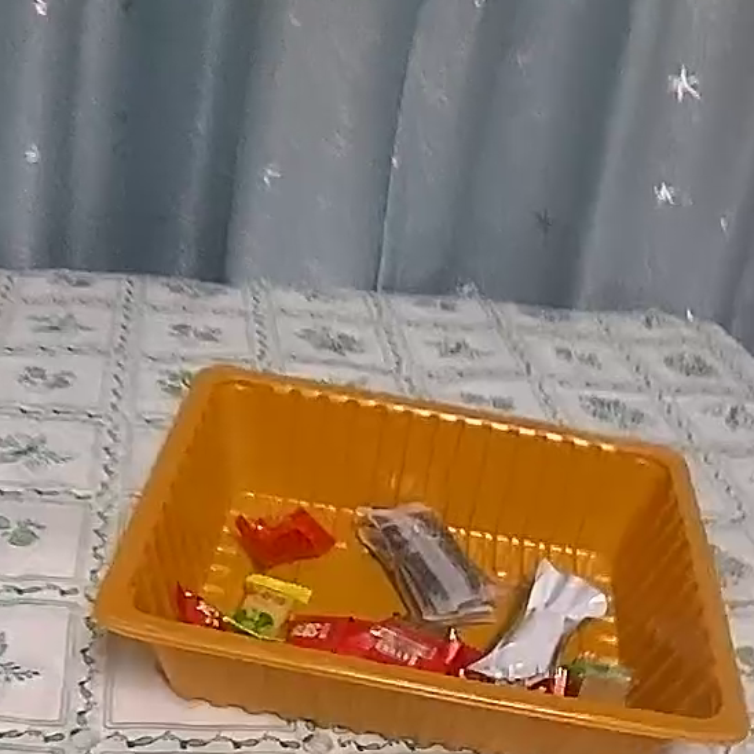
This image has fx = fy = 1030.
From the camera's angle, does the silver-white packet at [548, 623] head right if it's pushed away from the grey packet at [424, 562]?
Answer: yes
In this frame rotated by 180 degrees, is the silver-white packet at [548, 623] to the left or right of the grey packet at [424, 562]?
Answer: left
